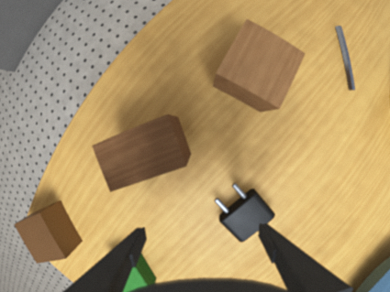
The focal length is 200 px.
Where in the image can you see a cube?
(259,68)

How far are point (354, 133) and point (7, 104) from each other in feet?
4.84

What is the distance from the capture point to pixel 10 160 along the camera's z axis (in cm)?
87.5

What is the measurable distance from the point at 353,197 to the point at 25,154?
1.32 meters

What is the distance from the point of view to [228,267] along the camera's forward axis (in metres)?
0.18

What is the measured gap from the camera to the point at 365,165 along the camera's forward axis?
0.16m

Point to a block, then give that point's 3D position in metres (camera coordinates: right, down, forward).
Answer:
(143, 152), at (-0.030, 0.004, 0.116)

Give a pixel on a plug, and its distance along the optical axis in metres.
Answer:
[245, 213], 0.154 metres

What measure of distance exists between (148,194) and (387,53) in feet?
1.01

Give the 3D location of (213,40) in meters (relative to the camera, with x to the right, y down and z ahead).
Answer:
(0.015, -0.089, 0.155)

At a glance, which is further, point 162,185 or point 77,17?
point 77,17

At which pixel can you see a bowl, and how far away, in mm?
(384, 290), 175 mm

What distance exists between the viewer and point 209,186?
16.9 centimetres

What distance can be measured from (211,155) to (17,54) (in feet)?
4.18

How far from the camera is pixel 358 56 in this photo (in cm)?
14.9

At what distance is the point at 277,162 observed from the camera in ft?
0.54

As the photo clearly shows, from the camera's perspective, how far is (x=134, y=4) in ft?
2.51

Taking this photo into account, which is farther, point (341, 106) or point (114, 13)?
point (114, 13)

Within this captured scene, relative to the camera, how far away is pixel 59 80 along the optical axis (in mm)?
814

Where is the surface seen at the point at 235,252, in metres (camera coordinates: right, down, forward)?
(0.039, 0.103, 0.175)

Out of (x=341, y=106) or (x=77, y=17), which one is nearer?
(x=341, y=106)
